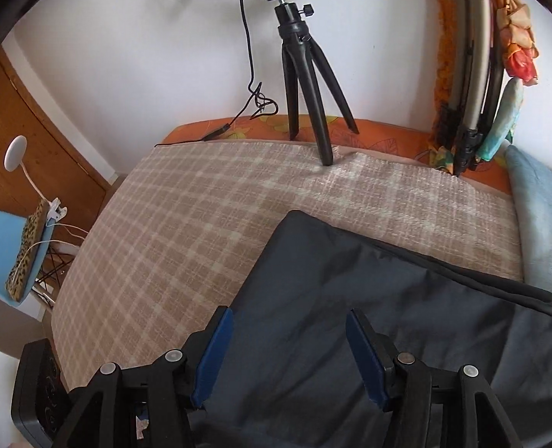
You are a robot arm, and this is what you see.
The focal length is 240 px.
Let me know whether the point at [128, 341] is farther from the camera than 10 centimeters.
Yep
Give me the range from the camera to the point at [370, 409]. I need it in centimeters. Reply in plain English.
I'd estimate 12.4 centimeters.
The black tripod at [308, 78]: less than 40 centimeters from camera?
Yep
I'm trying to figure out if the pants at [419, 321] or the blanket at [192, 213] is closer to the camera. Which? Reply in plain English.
Going with the pants.
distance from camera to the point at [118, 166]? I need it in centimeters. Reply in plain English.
129.8 centimeters, roughly.
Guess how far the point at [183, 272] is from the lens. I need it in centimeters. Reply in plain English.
Close to 25.9 centimeters.
